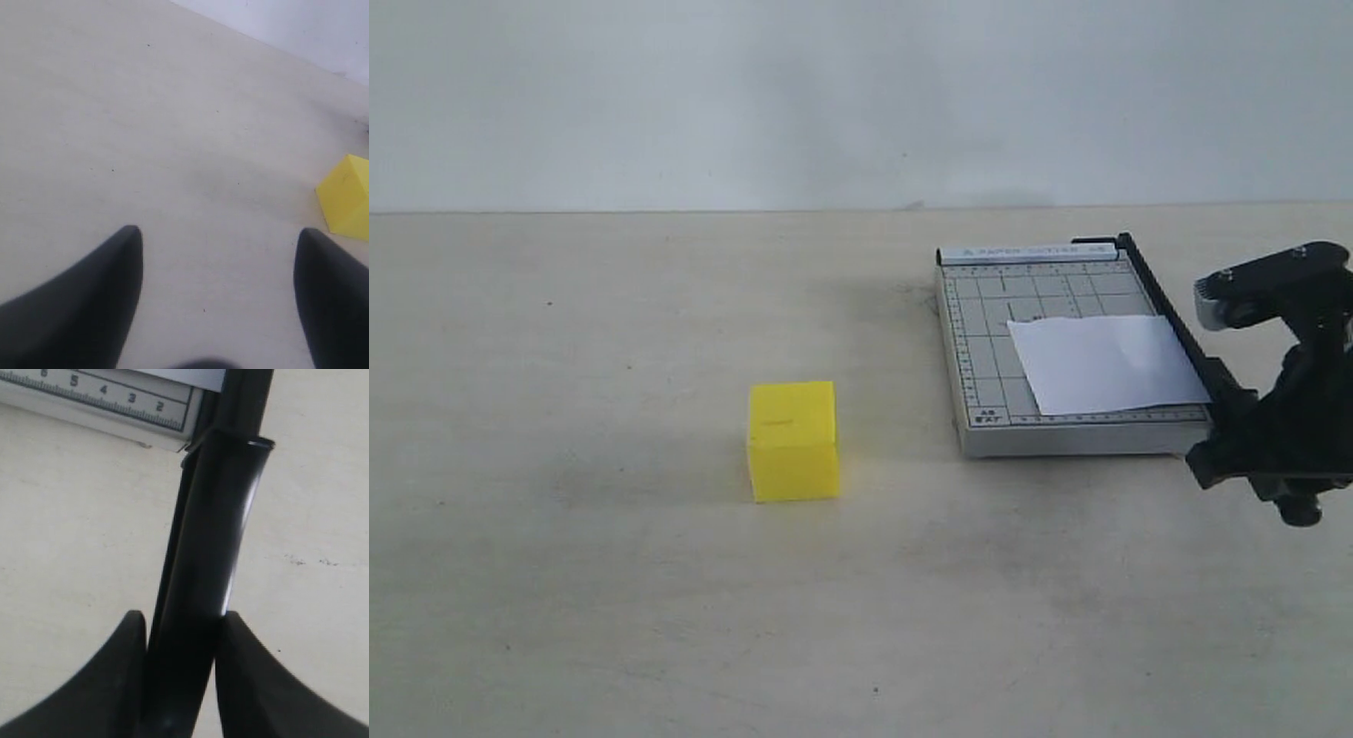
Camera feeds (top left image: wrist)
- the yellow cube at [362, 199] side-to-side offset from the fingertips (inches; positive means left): -5
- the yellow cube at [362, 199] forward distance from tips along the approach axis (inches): 8
